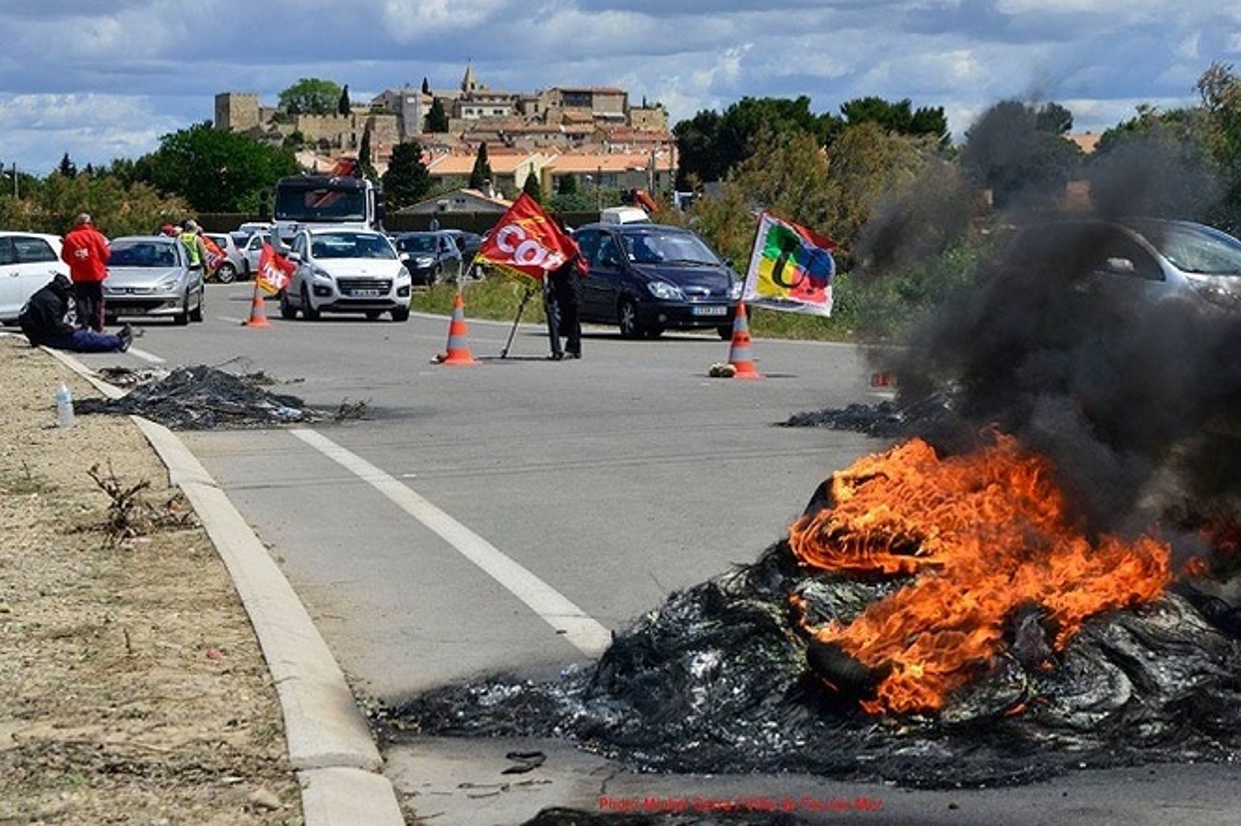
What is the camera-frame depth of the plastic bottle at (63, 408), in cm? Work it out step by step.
Opposite edges: (63, 383), (66, 428)
Real size across the view: about 35.9 cm
Size in pixels = sqrt((66 - 63)^2 + (428 - 383)^2) = 45 px
Focal length: about 2050 px
Depth = focal length * real size / size in pixels = 2050 * 35.9 / 45 = 1635.4 cm
